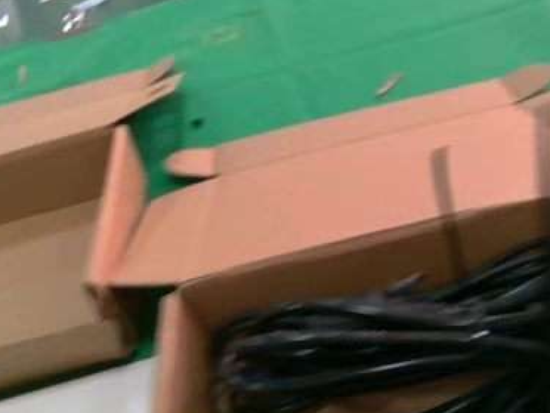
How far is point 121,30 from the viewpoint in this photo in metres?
0.748

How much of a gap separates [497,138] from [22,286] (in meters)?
0.330

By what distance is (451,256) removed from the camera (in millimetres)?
280

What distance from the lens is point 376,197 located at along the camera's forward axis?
0.325 metres

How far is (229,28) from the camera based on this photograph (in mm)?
675

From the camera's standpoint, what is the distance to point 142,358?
0.319 m

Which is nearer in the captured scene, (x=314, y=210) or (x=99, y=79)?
(x=314, y=210)

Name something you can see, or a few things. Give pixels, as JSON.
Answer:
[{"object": "cords", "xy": [479, 364]}]

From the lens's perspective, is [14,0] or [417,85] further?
[14,0]

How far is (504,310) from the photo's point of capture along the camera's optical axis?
8.88 inches

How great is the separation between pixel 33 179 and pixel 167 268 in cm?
20.1

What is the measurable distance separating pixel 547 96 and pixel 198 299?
0.292m

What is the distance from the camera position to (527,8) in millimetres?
556

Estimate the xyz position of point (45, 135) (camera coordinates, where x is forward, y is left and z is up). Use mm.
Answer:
(455, 174, 53)

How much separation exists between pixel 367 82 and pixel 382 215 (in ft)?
0.808

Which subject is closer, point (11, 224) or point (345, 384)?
point (345, 384)

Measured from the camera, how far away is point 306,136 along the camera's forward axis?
463mm

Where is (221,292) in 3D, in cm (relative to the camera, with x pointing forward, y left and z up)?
(28.4, 2.6, -4.2)
